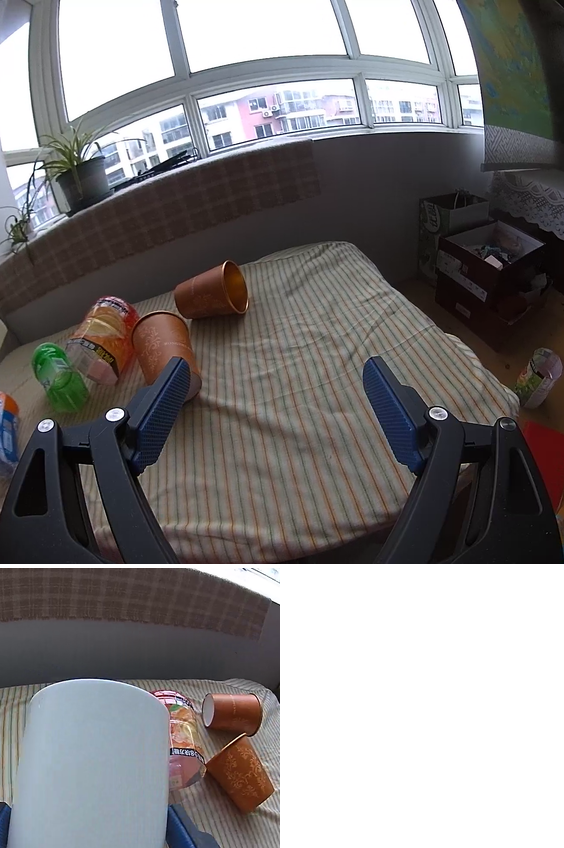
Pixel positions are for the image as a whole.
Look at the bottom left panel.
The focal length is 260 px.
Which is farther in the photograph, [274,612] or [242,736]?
[274,612]

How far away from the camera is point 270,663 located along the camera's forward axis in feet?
2.43

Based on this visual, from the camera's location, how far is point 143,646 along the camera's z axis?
51.8 cm

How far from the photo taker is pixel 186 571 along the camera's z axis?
43.3 centimetres

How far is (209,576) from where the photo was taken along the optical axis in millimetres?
457

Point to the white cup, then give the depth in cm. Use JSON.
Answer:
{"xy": [90, 798], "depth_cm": 8.7}

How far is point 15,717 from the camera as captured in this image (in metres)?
0.30

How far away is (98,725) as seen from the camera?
3.85 inches

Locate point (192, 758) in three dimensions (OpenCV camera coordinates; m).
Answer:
(0.053, 0.047, 0.246)

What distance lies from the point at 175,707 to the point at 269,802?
0.21m

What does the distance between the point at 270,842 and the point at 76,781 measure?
0.32 meters

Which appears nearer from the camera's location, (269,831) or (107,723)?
(107,723)

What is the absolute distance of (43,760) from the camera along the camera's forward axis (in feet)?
0.31

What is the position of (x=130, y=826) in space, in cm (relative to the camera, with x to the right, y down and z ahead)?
(-0.2, 4.4, 8.9)

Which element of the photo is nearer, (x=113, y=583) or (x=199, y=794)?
(x=199, y=794)

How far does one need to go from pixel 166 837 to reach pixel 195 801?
0.20 metres

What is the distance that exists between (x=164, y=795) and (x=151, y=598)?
1.374 ft

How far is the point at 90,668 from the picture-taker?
1.646 feet
